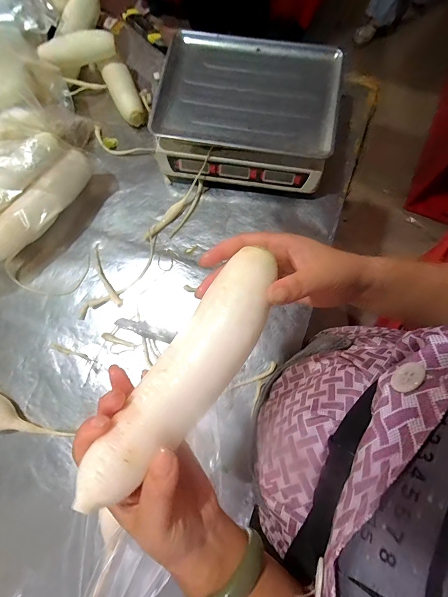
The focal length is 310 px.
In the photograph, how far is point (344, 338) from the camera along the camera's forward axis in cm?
44.7

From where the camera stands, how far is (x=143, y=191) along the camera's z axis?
0.667 meters

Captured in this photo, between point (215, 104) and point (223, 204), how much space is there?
18.6 cm

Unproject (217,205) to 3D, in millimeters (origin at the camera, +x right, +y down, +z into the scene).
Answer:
(-13, -195, 658)

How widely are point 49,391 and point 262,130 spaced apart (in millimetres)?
624

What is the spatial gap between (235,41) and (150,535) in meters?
0.795

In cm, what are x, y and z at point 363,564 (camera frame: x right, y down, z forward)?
(7.8, 14.9, 17.4)

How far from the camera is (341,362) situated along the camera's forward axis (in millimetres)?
374

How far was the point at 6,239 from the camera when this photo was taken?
1.781 feet

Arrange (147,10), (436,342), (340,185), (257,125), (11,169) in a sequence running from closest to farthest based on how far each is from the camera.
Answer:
(436,342) → (11,169) → (257,125) → (340,185) → (147,10)

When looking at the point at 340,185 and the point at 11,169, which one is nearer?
the point at 11,169

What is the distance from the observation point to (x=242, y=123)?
1.933 feet

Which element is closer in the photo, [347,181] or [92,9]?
[347,181]

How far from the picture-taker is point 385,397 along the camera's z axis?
0.741 ft

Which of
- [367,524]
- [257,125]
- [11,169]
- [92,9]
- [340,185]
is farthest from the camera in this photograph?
[92,9]

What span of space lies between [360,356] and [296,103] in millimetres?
494

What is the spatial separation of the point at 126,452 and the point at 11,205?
522 millimetres

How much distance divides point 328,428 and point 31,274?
610 millimetres

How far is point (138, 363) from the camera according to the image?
0.582 metres

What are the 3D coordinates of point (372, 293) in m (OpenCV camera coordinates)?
(0.144, -0.005, 0.303)

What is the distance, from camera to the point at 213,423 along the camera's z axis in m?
0.541

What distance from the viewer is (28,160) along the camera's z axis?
521 mm

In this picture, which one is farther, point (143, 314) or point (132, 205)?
point (132, 205)
